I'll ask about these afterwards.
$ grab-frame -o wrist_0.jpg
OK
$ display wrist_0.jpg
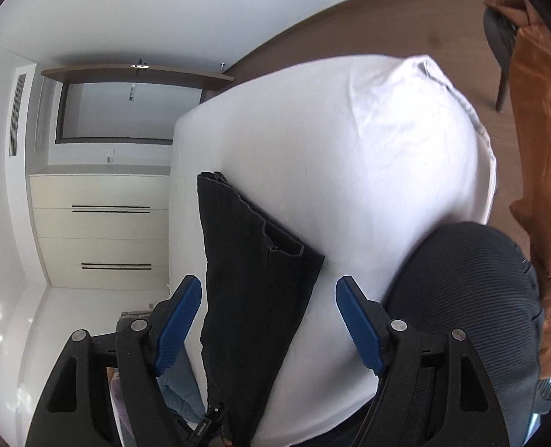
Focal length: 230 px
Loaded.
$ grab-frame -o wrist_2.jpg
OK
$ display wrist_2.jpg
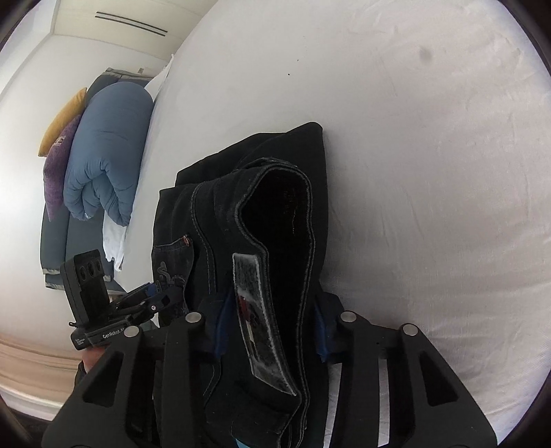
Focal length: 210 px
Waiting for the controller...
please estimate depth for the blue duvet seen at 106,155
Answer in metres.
0.69
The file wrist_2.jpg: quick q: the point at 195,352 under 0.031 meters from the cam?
No.
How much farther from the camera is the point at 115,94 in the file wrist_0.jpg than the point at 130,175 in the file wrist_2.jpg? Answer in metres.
2.06
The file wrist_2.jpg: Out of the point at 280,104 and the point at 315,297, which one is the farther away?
point at 280,104
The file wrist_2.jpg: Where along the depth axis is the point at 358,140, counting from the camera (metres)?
0.11
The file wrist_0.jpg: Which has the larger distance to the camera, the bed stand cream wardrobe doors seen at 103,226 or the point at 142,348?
bed stand cream wardrobe doors seen at 103,226
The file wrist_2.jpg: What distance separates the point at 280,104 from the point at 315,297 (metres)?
0.15
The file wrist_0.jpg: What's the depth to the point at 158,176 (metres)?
3.15
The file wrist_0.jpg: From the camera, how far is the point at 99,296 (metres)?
3.09
